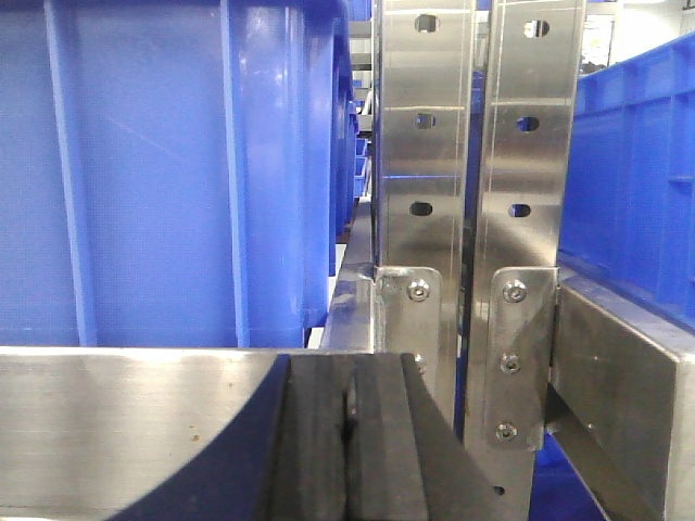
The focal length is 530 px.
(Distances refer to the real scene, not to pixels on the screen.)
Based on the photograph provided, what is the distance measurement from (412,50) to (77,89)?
16.3 cm

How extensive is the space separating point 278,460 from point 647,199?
1.151ft

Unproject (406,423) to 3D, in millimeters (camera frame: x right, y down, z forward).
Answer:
(11, 30, 85)

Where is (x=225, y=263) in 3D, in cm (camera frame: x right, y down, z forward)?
(-4.6, 1.2, 22.7)

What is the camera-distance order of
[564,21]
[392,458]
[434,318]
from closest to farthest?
[392,458] < [564,21] < [434,318]

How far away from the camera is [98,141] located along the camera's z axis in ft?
0.715

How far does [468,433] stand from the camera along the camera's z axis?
35.4cm

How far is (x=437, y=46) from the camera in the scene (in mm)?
282

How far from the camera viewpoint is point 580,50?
0.302 metres

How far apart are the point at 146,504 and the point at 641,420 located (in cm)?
24.3

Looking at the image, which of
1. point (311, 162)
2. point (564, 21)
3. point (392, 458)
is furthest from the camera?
point (564, 21)

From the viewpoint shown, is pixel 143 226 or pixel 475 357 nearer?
pixel 143 226

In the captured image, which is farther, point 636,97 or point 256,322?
point 636,97

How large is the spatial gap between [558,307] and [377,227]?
12.0cm

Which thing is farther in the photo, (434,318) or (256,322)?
(434,318)

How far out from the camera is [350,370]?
10.1 cm

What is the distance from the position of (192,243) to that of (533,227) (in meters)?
0.198

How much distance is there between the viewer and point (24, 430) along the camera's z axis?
21.1 cm

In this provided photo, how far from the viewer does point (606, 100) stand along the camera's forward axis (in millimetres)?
412

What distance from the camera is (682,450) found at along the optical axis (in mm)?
217

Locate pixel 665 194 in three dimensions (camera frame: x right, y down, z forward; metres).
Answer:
(0.202, -0.025, 0.330)

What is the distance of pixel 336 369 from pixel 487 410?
281 mm

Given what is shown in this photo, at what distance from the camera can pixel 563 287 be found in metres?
0.319
